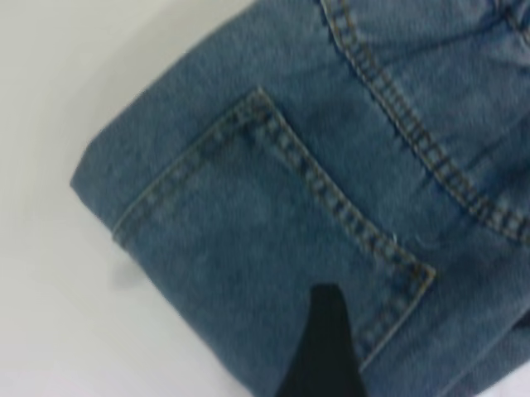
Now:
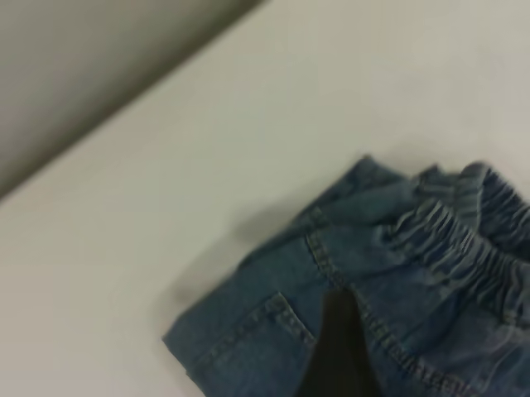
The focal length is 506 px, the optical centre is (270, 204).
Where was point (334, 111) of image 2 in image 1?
out of view
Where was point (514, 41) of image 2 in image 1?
out of view
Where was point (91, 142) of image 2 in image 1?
out of view
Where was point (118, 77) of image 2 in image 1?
out of view
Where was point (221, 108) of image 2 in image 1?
out of view
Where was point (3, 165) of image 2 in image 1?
out of view
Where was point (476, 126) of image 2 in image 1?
out of view
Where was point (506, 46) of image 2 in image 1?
out of view
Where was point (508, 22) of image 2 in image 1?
out of view
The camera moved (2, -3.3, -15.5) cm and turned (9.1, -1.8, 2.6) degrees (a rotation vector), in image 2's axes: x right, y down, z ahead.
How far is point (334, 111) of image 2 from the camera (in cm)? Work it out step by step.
Match in image 1: out of view, so can't triangulate
Estimated depth: about 47.8 cm
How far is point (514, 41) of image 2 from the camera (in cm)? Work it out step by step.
Match in image 1: out of view, so can't triangulate
Estimated depth: about 49.3 cm
